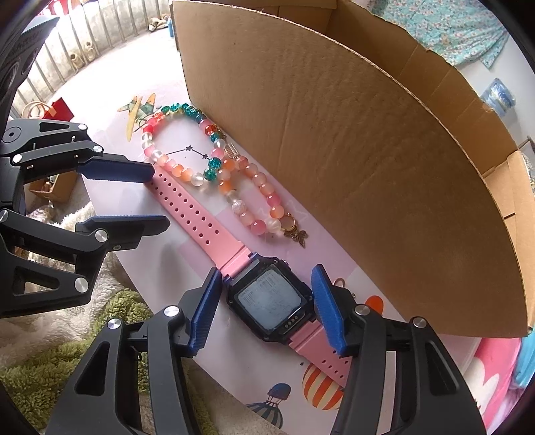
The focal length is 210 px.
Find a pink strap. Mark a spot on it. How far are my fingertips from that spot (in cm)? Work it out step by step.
Where the fingertips would meet: at (267, 277), depth ≈ 12.9 cm
Pink strap: at (229, 254), depth ≈ 13.0 cm
Ahead = object depth - fingertip depth = 13.0 - 12.9 = 0.1 cm
Right of the fingertips ≈ -2.4 cm
Down from the fingertips ≈ -1.5 cm
Distance = √(ahead² + right² + down²) = √(0.1² + (-2.4)² + (-1.5)²) = 2.8 cm
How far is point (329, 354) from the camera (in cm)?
10.8
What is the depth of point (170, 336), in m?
0.06
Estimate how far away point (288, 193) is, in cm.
15.0
